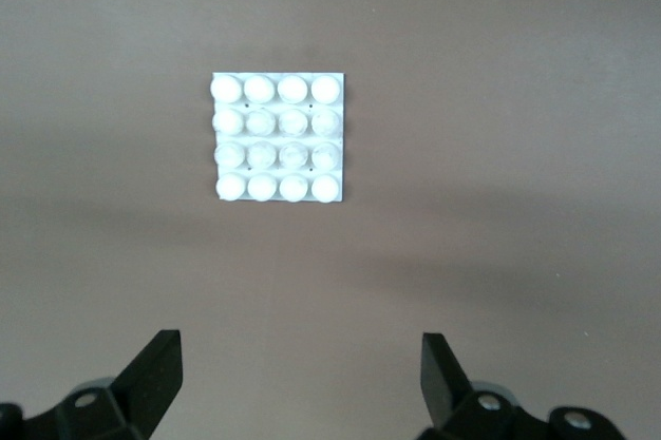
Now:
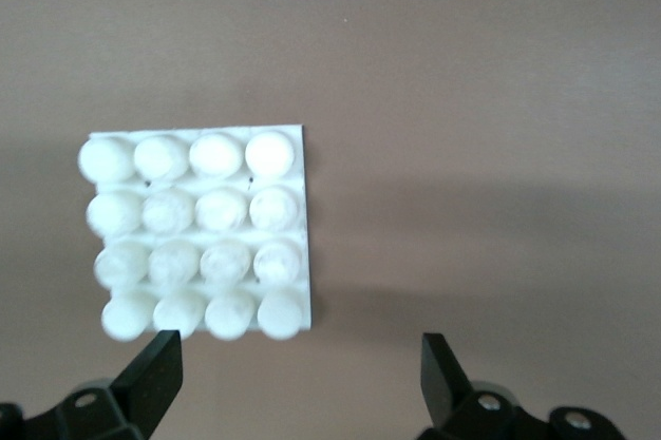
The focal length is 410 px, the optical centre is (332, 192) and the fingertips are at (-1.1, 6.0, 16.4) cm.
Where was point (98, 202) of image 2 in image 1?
[221, 113]
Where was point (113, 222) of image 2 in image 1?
[230, 125]
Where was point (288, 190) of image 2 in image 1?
[334, 112]
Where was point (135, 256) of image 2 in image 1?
[240, 148]
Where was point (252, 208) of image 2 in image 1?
[313, 121]
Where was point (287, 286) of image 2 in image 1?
[330, 172]
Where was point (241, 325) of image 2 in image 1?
[301, 193]
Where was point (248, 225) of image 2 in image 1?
[309, 132]
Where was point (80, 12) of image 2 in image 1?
out of view
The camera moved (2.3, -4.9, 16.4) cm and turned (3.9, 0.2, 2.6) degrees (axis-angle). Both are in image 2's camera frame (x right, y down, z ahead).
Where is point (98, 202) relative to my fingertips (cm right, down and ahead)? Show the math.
Same point in image 1: (221, 113)
Lens distortion: small
Without the rotation = (221, 113) rotated by (-3.9, -0.2, -2.6) degrees = (218, 147)
Parallax in x = 218 - 98 = 120 px
Pixels from centre = 218 - 332 = -114 px
Depth = (focal length × move right - pixels from centre × move ahead) / parallax = (410 × 2.3 - (-114) × 16.4) / 120 = (943 - (-1869.6)) / 120 = 2812.6 / 120 = 23.4 cm
Right of the camera ≈ -13.5 cm
Down from the camera ≈ 0.5 cm
Offset = (right, down, depth) - fingertips = (-13.5, 0.5, 23.4) - (-1.1, 6.0, 16.4) = (-12.4, -5.5, 7.0) cm
Would closing now pinch that exact spot? no
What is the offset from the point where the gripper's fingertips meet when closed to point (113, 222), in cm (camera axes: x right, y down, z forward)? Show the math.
Same point in image 1: (230, 125)
Lens distortion: small
Without the rotation = (230, 125) rotated by (-3.9, -0.2, -2.6) degrees = (227, 158)
Parallax in x = 227 - 113 = 114 px
Pixels from centre = 227 - 332 = -105 px
Depth = (focal length × move right - pixels from centre × move ahead) / parallax = (410 × 2.3 - (-105) × 16.4) / 114 = (943 - (-1722)) / 114 = 2665 / 114 = 23.4 cm
Right of the camera = (x - centre x) × depth / focal length = (113 - 332) × 23.4 / 410 = -12.5 cm
Down from the camera = (y - centre y) × depth / focal length = (222 - 192) × 23.4 / 410 = 1.7 cm
Offset = (right, down, depth) - fingertips = (-12.5, 1.7, 23.4) - (-1.1, 6.0, 16.4) = (-11.4, -4.3, 7.0) cm
Would closing now pinch that exact spot? no
